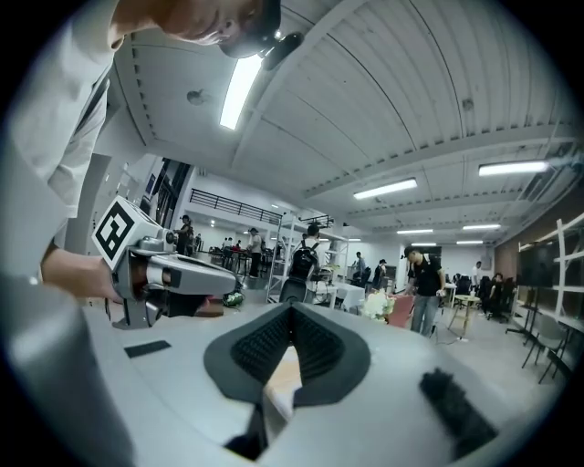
Question: What's the depth to the point at 369,171? Use centimetres.
Answer: Close to 219 cm.

Question: Pick the nearer of the point at 218,170 and the point at 311,111.
Answer: Pretty sure it's the point at 311,111.

Question: How far back from the lens is the point at 308,204? Use centimetres.
Answer: Approximately 397 cm.

Question: Based on this photo, what's the distance between the point at 176,152 and the point at 311,111? Use centimetres.
Answer: Looks like 273 cm.

Question: dist the point at 219,141 to the point at 369,171? Use centimetres.
Answer: 279 cm

Question: Tell me the distance between the point at 218,170 and the point at 308,204. Use centimetres.
Answer: Roughly 254 cm in a straight line.

